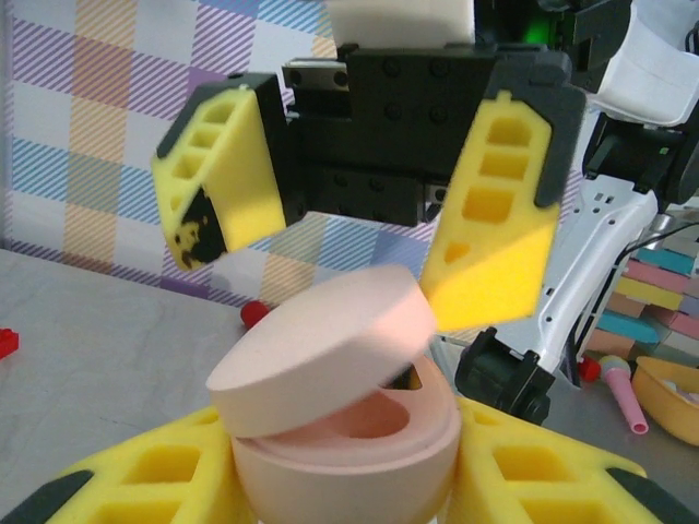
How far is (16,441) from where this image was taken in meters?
0.359

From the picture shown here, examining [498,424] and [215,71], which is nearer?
[498,424]

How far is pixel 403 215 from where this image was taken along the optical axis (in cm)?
17.7

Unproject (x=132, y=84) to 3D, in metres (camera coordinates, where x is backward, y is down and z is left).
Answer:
(-0.664, -0.279, 0.329)

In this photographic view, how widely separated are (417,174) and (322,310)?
0.318 ft

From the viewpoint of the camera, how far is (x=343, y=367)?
0.063 meters

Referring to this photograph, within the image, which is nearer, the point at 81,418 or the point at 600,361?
the point at 81,418

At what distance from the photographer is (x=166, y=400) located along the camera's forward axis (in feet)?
1.478

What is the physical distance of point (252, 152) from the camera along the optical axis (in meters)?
0.150

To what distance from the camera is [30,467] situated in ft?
1.115

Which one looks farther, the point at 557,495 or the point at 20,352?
the point at 20,352

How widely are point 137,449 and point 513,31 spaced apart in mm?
247

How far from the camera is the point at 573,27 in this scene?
205 millimetres

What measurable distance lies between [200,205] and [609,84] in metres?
0.291

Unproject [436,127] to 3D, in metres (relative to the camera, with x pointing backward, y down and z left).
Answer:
(-0.149, -0.047, -0.032)

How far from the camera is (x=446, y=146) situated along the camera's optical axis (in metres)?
0.152

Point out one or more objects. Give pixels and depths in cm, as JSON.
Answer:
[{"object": "pink case", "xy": [344, 464], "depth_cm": 5.9}, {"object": "tilted lid", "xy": [317, 349], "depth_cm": 6.5}]

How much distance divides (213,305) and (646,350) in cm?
76.8
